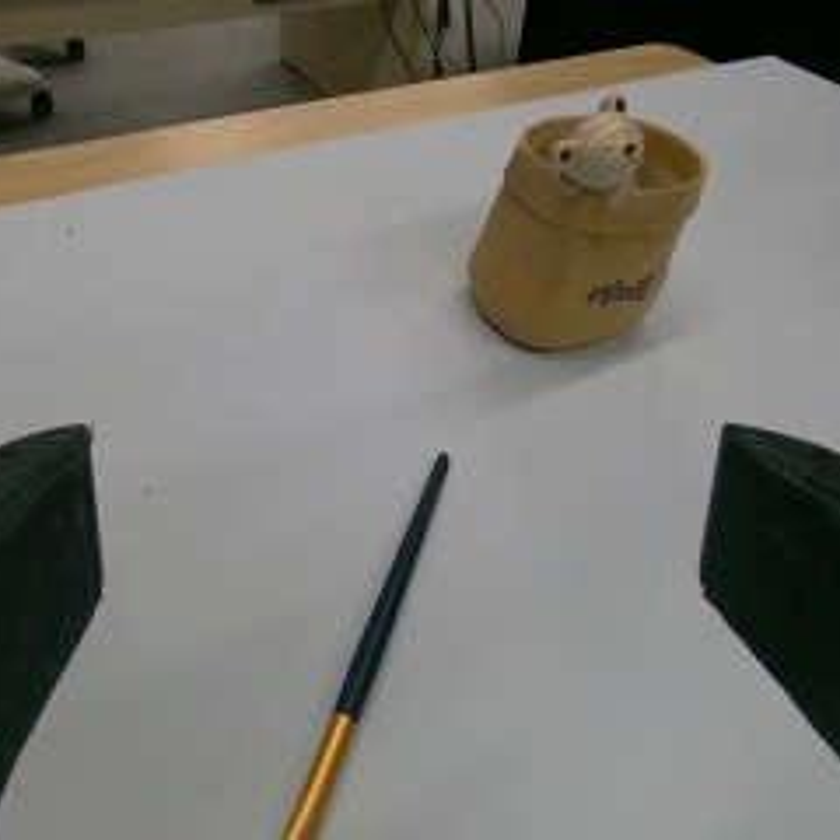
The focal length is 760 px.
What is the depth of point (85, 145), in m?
0.48
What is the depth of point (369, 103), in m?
0.56
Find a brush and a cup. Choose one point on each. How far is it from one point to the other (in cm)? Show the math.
Brush: at (376, 635), depth ≈ 22.9 cm
Cup: at (586, 229), depth ≈ 29.0 cm
Offset across the image ≈ 16.2 cm
Depth offset = 29.0 − 22.9 = 6.1 cm
Total distance = √(offset across the image² + depth offset²) = √(16.2² + 6.1²) = 17.3 cm
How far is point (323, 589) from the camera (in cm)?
24.4
